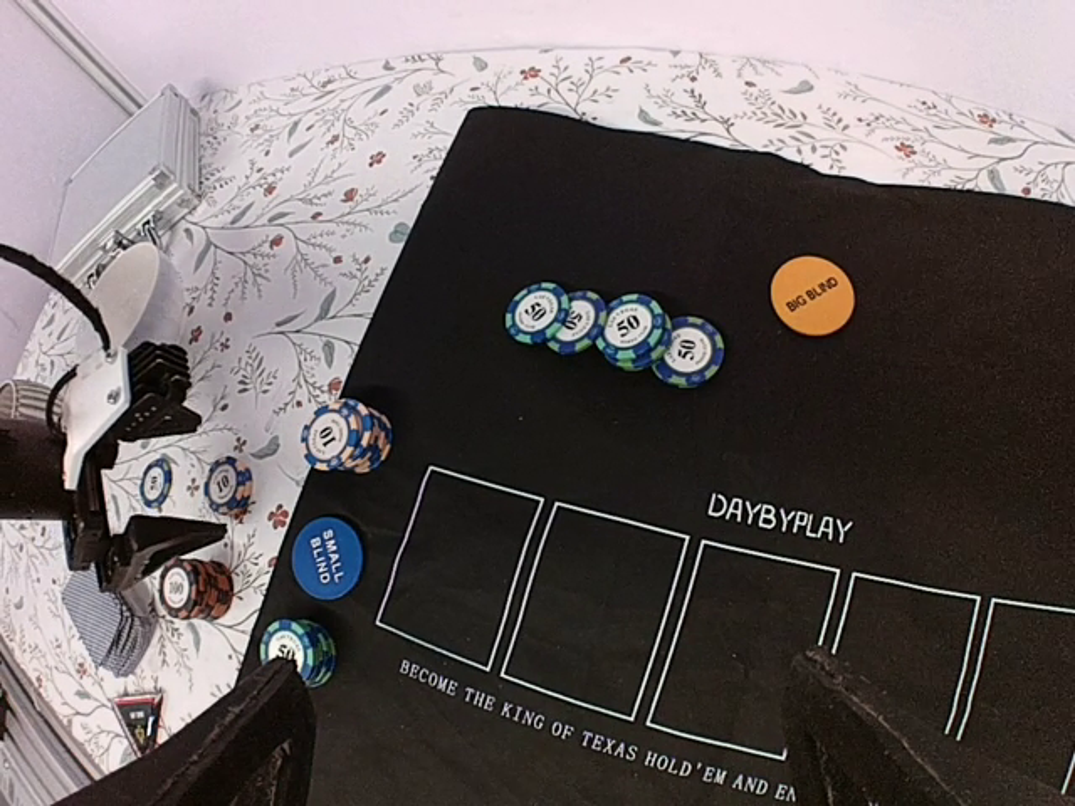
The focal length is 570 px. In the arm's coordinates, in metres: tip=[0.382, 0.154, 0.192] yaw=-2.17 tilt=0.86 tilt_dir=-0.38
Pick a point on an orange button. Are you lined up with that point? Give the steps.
Orange button: at (812, 289)
Spot straight below the gripper: (643, 646)
Error right in the picture ≈ 0.111 m
Error up in the picture ≈ 0.176 m
Picture right, in the arm's axes = (cos(yaw), sin(yaw)) = (cos(-2.17), sin(-2.17)) = (-0.564, -0.826)
Picture up, in the arm's axes = (-sin(yaw), cos(yaw)) = (0.826, -0.564)
Move = error right × picture right + error up × picture up = 0.111 × (-0.564, -0.826) + 0.176 × (0.826, -0.564) = (0.083, -0.191) m
Target = tip + move = (0.382, 0.154) + (0.083, -0.191) = (0.465, -0.037) m
Length of the move = √(0.083² + (-0.191)²) = 0.208 m
Lined up (within 0.02 m)? 0.208 ≥ 0.02, so no
